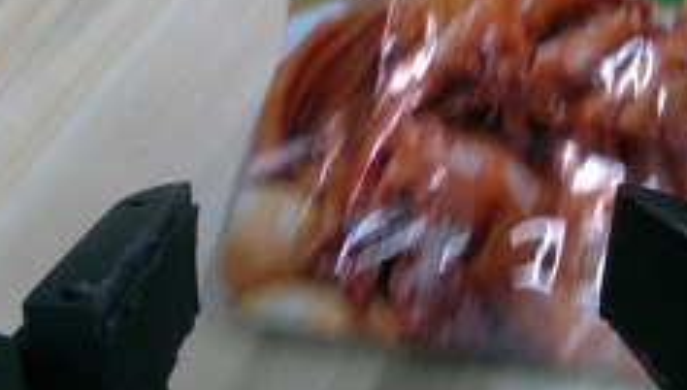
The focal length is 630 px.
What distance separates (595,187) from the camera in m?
0.141

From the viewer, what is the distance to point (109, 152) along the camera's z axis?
0.475 ft

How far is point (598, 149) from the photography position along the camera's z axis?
0.471 ft

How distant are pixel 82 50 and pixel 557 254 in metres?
0.123

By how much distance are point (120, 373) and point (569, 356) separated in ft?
0.322

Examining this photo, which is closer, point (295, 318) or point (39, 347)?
point (39, 347)

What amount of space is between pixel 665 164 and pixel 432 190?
0.180ft

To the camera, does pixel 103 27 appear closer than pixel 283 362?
No

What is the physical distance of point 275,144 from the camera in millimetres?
144

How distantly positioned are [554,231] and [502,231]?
0.039 feet

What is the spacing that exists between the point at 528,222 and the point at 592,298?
2.1 centimetres

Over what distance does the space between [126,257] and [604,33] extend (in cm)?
12.9

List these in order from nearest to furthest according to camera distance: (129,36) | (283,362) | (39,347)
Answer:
(39,347) < (283,362) < (129,36)

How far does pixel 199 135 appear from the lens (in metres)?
0.148

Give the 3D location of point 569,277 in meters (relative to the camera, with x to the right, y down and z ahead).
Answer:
(0.049, 0.018, 0.136)

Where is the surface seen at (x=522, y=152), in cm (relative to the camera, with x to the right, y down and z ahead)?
(4.0, -1.0, 14.2)

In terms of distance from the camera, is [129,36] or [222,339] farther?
[129,36]

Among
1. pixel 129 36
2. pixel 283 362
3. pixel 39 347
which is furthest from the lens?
pixel 129 36

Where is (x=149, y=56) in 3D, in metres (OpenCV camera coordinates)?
(-0.048, -0.034, 0.156)

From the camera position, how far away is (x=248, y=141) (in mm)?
149

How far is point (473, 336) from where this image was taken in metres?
0.132

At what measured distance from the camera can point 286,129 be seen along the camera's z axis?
14.5 cm

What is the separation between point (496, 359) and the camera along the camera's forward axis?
13.3cm
